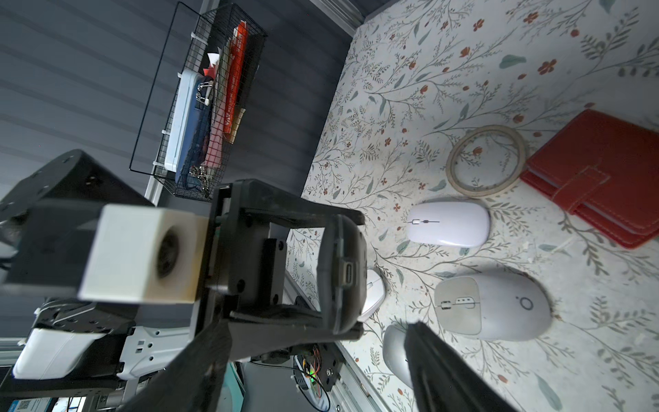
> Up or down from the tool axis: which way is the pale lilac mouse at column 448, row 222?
It's down.
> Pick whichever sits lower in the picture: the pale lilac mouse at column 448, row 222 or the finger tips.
In the picture, the finger tips appear lower than the pale lilac mouse at column 448, row 222.
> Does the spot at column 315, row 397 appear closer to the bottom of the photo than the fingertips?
Yes.
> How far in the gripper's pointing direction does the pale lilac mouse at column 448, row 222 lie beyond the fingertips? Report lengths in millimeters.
Around 199 millimeters forward.
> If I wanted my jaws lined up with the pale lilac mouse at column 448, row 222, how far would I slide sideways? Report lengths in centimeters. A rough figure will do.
Close to 17 centimeters right.
